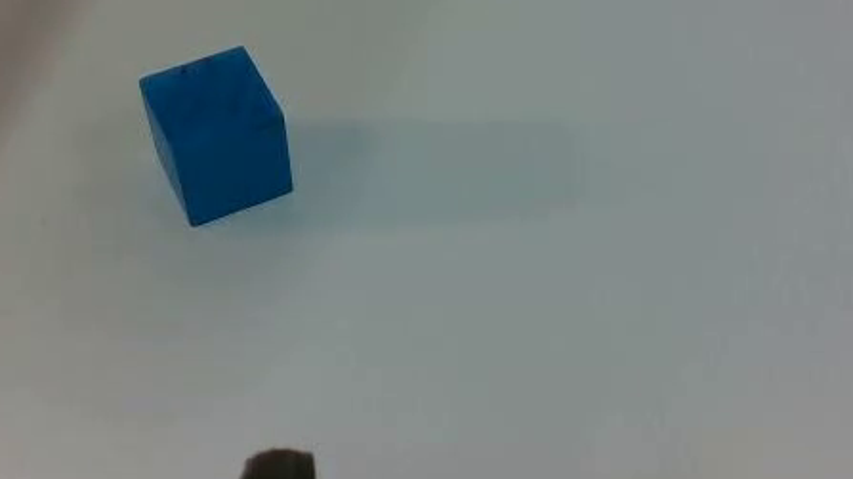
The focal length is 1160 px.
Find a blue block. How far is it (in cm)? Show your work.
Location: (214, 115)
Endpoints: (196, 61), (244, 206)
Size in pixels = √((244 − 196)² + (206 − 61)²) = 153 px
Physical size ≈ 6.6 cm
Depth = focal length × physical size / size in pixels = 1160 × 6.6 / 153 = 50.0 cm
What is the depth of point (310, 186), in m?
0.521
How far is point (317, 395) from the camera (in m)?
0.449
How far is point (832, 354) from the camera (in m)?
0.449
